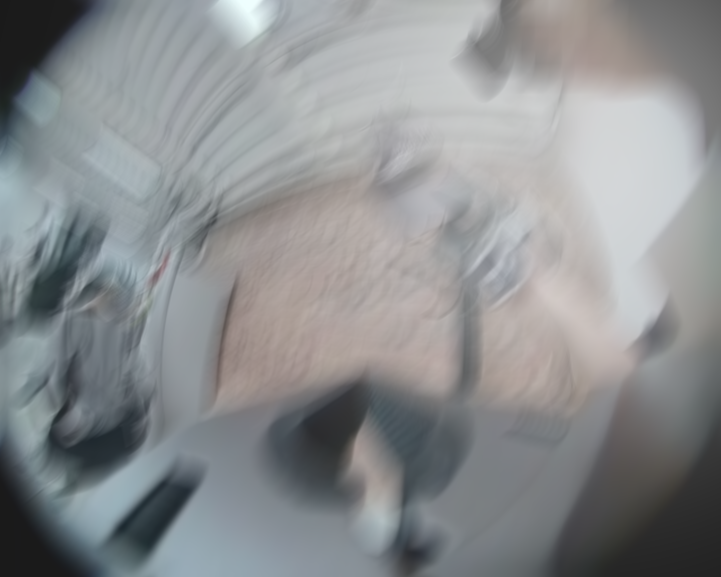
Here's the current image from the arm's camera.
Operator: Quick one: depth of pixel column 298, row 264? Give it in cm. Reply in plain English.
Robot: 114.5 cm.
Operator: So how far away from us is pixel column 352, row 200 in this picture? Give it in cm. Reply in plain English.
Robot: That's 116.1 cm.
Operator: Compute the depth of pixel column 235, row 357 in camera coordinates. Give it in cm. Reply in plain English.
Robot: It's roughly 112.0 cm from the lens.
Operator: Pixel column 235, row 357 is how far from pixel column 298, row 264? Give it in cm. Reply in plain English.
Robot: I get 91.6 cm.
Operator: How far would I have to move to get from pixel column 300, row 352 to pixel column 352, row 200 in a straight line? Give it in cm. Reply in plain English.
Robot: Close to 109.4 cm.
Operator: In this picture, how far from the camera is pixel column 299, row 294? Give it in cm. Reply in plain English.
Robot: About 105.9 cm from the camera.
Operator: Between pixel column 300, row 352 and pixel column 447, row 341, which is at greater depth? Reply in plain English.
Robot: That's pixel column 300, row 352.
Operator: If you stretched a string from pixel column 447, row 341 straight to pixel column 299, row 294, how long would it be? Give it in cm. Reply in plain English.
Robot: roughly 88.9 cm
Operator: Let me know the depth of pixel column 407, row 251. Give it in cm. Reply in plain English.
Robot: Around 89.2 cm.
